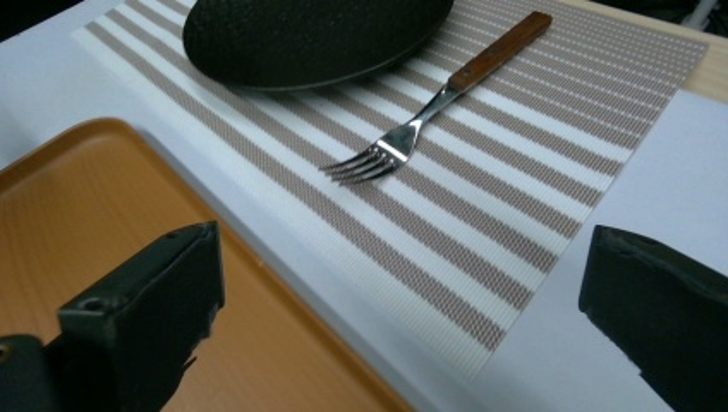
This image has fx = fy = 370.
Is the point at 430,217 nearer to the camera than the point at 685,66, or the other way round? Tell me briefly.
The point at 430,217.
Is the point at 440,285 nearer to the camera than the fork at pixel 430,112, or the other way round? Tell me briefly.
The point at 440,285.
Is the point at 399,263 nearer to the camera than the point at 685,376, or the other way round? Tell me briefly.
The point at 685,376.
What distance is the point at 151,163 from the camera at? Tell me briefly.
23.8 cm, roughly.
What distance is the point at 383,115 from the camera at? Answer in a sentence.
I'd estimate 24.0 cm.
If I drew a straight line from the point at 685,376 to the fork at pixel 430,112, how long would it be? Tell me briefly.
roughly 18.8 cm
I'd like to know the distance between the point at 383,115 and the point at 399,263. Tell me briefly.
10.3 cm or so.
